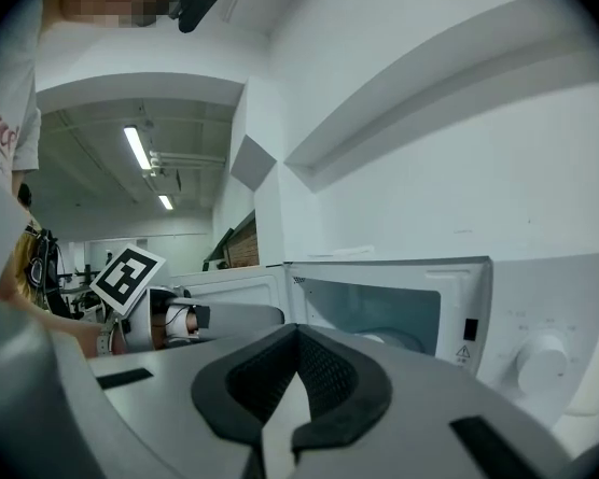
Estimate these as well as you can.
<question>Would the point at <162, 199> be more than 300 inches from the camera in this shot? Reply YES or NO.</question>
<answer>NO.</answer>
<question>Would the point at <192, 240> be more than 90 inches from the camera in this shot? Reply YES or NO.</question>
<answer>YES.</answer>
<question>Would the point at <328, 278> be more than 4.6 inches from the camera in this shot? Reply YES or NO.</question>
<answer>YES.</answer>
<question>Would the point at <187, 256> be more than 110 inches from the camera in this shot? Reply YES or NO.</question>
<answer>YES.</answer>
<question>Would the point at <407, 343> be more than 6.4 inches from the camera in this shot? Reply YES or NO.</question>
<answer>YES.</answer>
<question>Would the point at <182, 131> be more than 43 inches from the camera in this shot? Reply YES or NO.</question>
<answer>YES.</answer>
